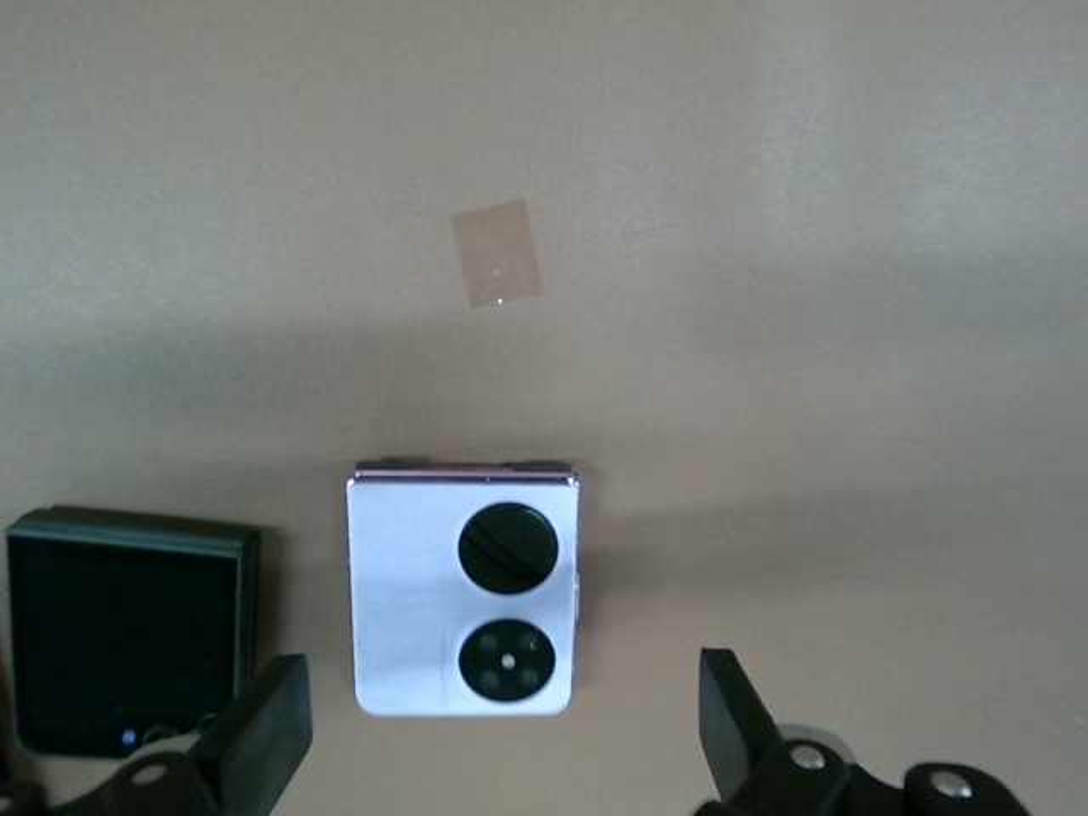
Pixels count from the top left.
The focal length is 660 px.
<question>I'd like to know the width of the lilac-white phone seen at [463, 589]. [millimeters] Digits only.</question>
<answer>74</answer>
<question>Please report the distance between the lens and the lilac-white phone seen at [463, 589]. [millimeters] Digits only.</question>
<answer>215</answer>
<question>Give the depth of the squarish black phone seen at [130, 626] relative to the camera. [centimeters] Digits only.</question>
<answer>21.4</answer>
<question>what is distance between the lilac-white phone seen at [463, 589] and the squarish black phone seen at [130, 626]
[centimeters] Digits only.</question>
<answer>11.0</answer>
